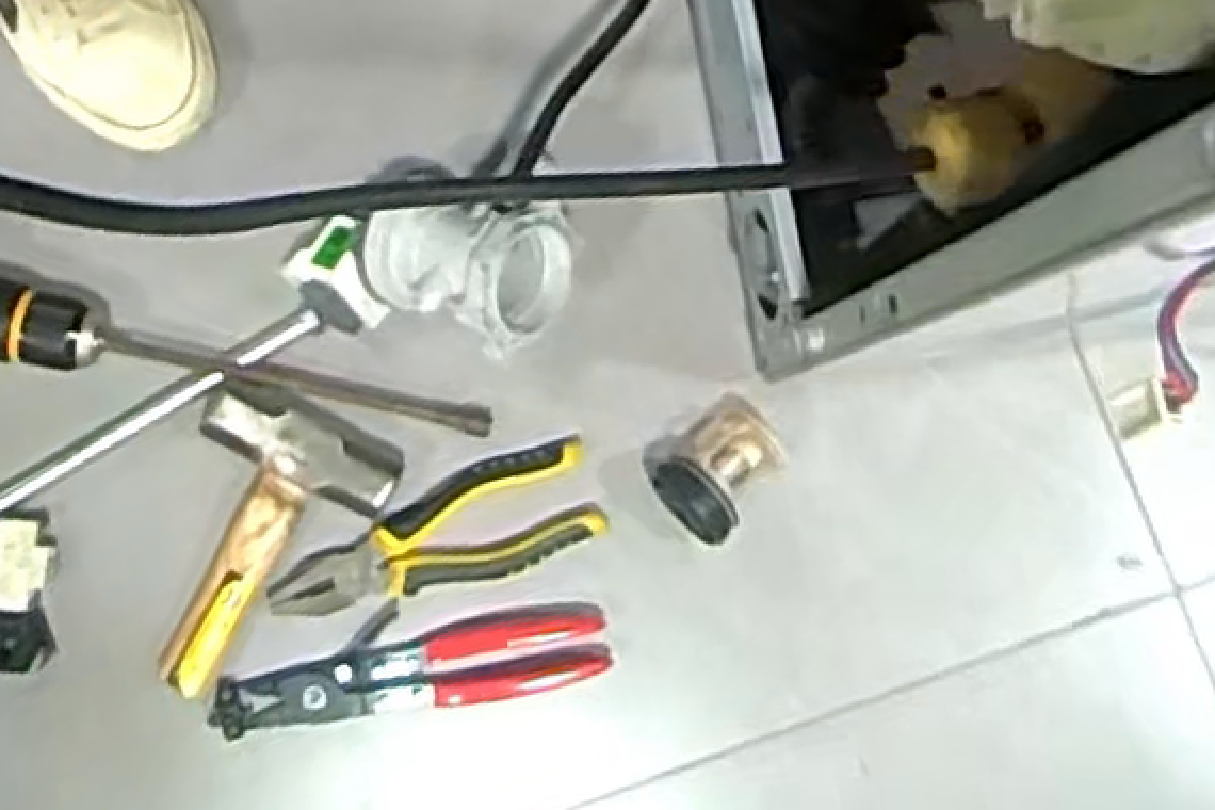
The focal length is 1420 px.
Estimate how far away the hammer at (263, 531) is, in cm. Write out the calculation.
Opposite edges: (328, 408), (173, 690)
Real size across the line of sight ≈ 17.8 cm
Size in pixels = √((328 - 173)² + (690 - 408)²) = 322 px
Distance = focal length × real size / size in pixels = 1420 × 17.8 / 322 = 78.5 cm
